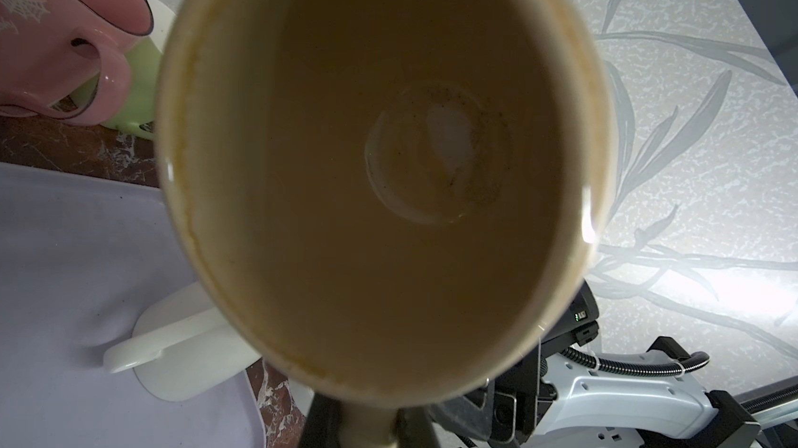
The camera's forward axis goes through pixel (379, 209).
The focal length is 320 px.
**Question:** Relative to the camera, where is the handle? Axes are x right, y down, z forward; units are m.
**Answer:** -0.003, 0.045, 0.067

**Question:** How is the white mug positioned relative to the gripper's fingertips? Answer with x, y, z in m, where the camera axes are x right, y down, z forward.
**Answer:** -0.142, 0.044, 0.138

